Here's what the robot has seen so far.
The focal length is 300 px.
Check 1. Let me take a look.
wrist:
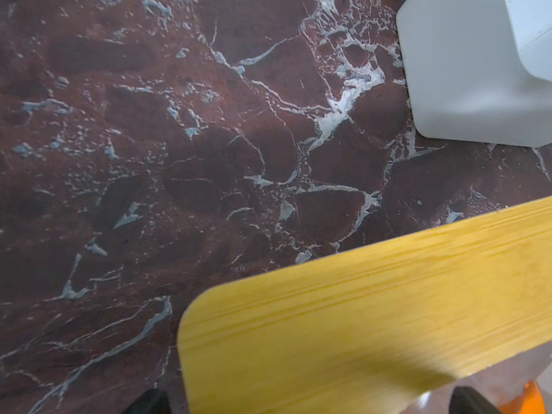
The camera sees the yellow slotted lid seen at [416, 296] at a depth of 9.0 cm.
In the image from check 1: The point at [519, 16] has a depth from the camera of 31.0 cm.
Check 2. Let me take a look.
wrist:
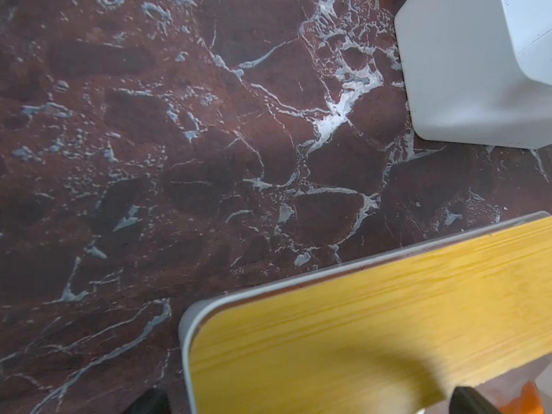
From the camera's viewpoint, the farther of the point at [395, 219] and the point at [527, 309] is the point at [395, 219].
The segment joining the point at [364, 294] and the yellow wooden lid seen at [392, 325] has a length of 1.3 cm.
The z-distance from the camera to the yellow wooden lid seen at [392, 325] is 9.3 cm.
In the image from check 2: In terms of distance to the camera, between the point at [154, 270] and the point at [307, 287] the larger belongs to the point at [154, 270].
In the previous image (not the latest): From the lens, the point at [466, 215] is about 27.1 cm away.
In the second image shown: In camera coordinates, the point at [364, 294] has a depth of 9.5 cm.
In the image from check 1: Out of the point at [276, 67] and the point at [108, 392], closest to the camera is the point at [108, 392].
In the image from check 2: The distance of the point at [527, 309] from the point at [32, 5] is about 27.5 cm.
